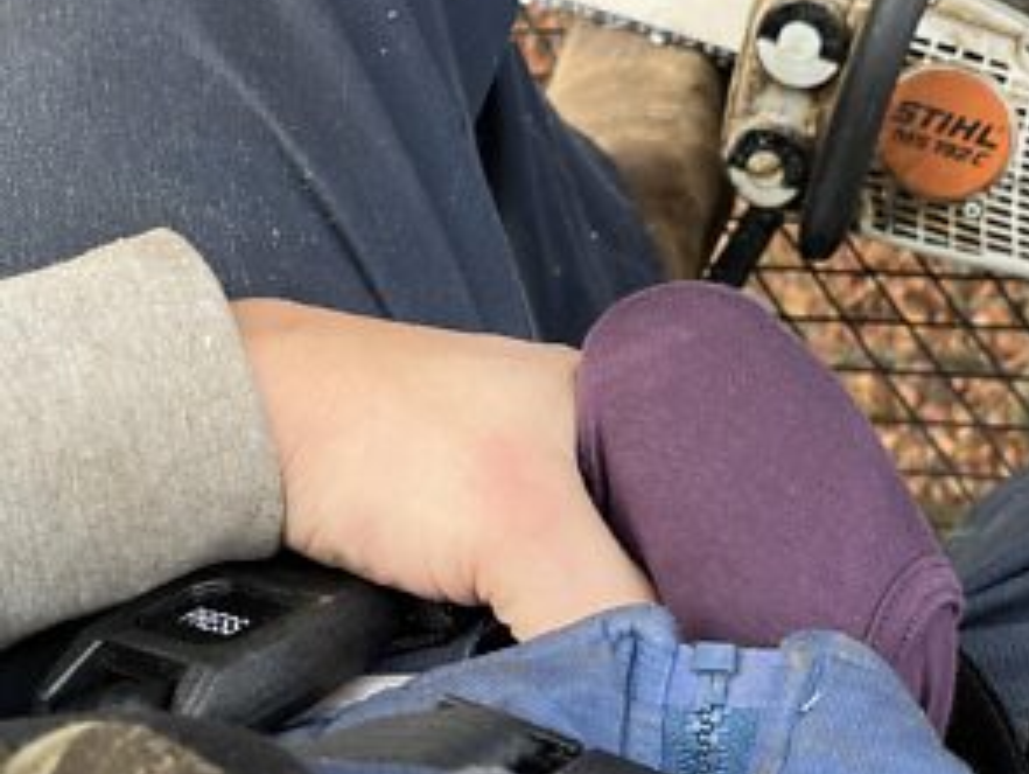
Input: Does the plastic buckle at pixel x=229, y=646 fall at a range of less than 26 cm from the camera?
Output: no
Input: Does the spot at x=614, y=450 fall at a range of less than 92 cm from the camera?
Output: yes
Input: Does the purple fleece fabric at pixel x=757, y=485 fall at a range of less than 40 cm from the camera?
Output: no
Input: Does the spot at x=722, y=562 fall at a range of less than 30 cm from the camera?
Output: no
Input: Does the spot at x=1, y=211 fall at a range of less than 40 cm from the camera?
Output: no
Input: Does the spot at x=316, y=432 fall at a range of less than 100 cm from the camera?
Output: yes
